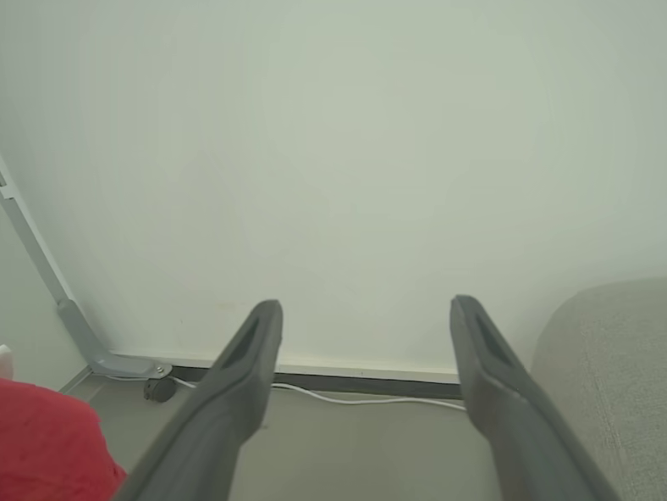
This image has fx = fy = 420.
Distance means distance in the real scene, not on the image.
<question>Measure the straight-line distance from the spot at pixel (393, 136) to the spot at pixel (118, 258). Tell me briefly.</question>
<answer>0.610 m or so.</answer>
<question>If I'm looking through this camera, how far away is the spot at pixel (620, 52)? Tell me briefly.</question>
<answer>The spot at pixel (620, 52) sits about 0.432 m away.</answer>
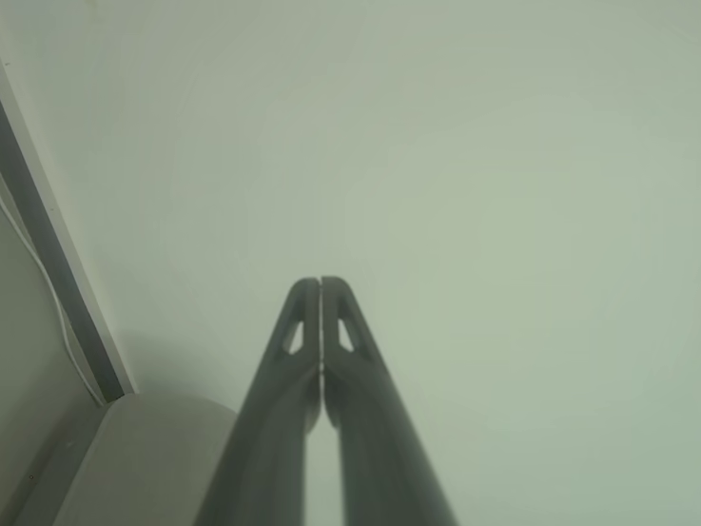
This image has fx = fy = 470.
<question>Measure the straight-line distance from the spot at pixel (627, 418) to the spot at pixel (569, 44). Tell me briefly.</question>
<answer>0.634 m or so.</answer>
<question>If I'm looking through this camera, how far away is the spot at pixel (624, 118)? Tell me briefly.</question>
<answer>The spot at pixel (624, 118) sits about 0.547 m away.</answer>
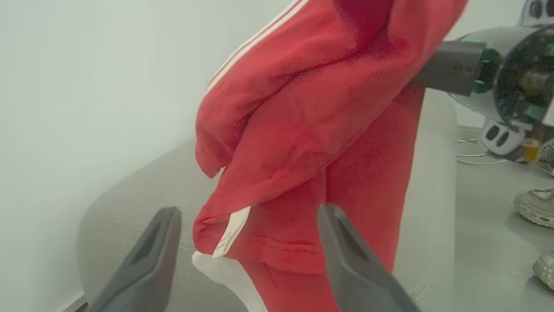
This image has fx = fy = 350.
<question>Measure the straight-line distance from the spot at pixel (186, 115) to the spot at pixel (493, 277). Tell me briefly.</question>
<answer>0.822 m or so.</answer>
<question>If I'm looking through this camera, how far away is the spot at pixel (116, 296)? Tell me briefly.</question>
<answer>The spot at pixel (116, 296) sits about 0.073 m away.</answer>
